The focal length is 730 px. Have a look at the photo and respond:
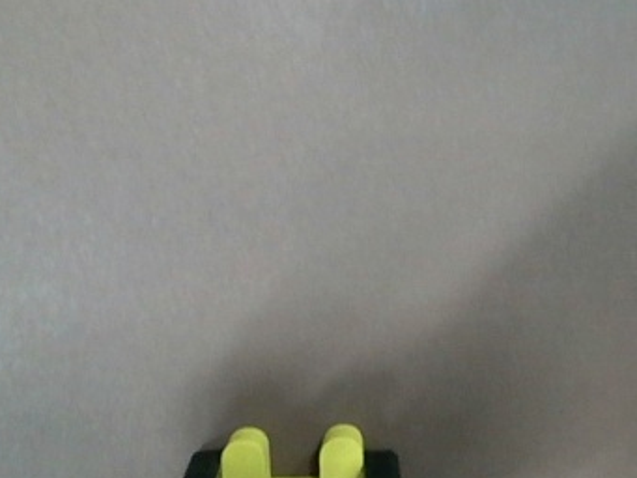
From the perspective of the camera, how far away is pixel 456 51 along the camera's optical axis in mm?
148

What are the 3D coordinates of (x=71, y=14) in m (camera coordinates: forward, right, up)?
(0.150, -0.051, 0.047)

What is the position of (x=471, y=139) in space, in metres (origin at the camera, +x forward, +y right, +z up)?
(0.150, 0.032, 0.021)

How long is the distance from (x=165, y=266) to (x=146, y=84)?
0.04 m

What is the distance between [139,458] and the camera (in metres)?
0.16

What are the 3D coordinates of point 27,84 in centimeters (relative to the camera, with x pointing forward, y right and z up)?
(15.2, -6.1, 3.2)

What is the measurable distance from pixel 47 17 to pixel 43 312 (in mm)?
62

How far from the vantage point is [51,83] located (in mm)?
152

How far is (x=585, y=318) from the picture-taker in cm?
15.3

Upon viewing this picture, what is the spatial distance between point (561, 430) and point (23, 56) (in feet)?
0.46

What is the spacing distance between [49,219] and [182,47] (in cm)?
4.6

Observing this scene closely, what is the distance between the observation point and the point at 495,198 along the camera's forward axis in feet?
0.49

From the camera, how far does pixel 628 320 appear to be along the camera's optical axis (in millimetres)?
153

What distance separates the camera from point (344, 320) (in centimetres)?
15.5

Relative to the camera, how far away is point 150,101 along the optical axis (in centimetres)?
15.1

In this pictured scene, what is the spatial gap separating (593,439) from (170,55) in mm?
122

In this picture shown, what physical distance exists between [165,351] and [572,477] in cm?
9.3

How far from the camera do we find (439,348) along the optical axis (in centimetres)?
15.5
